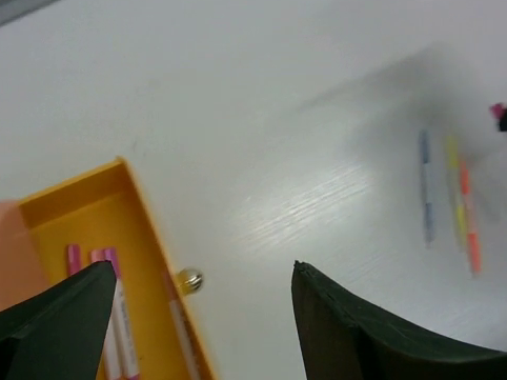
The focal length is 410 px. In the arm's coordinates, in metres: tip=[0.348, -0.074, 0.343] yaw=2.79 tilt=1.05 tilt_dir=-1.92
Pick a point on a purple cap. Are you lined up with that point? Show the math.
Purple cap: at (109, 252)
Where the gripper would land if lowered vertically: (212, 287)
Offset right in the image ~ -0.091 m
Offset up in the image ~ 0.031 m
Image right, in the arm's axes = (cos(yaw), sin(yaw)) = (cos(2.79), sin(2.79)) = (-0.939, 0.344)
Image up, in the arm's axes = (-sin(yaw), cos(yaw)) = (-0.344, -0.939)
Move = offset right * image right + offset up * image up = -0.091 * (-0.939, 0.344) + 0.031 * (-0.344, -0.939) = (0.075, -0.060) m
Goal = tip + move = (0.348, -0.074) + (0.075, -0.060) = (0.423, -0.134) m
Distance to move = sqrt(0.075**2 + (-0.060)**2) = 0.096 m
Lined up (within 0.02 m)? 0.096 >= 0.02, so no
